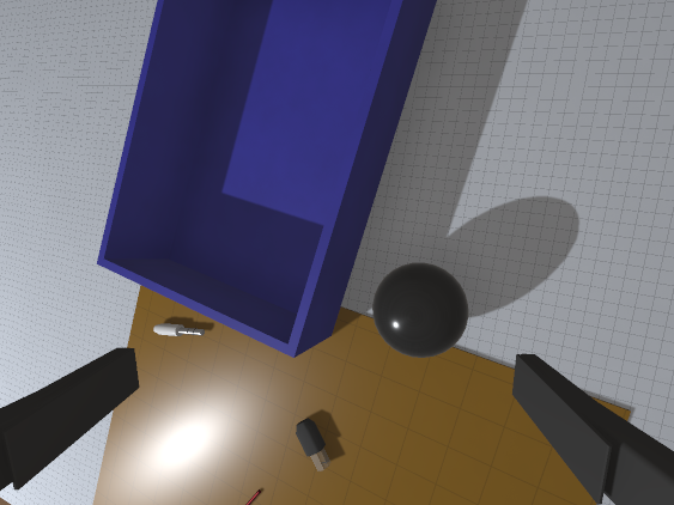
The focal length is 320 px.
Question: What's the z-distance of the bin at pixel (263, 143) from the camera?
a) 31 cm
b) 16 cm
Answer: a

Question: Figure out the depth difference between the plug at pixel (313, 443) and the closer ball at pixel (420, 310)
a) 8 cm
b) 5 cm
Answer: a

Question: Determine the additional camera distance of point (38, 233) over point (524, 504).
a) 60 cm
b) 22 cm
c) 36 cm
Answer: b

